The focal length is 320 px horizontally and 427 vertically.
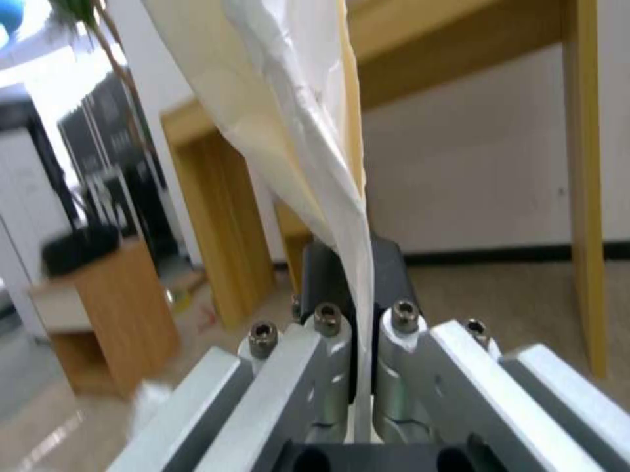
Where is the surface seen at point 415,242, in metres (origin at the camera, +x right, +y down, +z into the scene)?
(0.445, 0.019, 1.427)

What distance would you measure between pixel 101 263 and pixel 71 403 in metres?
0.615

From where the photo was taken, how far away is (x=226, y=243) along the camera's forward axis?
1542mm

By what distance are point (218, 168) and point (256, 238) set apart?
34.4 cm

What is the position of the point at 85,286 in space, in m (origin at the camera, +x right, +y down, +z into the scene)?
(-0.892, 0.146, 1.226)

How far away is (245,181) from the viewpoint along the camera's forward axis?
166.6 cm

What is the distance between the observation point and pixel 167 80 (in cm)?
193.1

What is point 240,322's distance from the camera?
5.067 feet

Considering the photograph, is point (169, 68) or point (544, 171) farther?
point (169, 68)

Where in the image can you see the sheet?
(295, 132)

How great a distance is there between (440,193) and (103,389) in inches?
62.14

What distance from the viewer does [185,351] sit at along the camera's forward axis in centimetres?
149.9

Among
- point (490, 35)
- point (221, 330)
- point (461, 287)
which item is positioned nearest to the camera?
point (490, 35)

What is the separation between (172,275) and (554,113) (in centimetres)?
237.0

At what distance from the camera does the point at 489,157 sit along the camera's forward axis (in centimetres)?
118.3

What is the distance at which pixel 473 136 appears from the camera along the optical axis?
1191 mm

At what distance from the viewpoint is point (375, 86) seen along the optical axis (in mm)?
1235
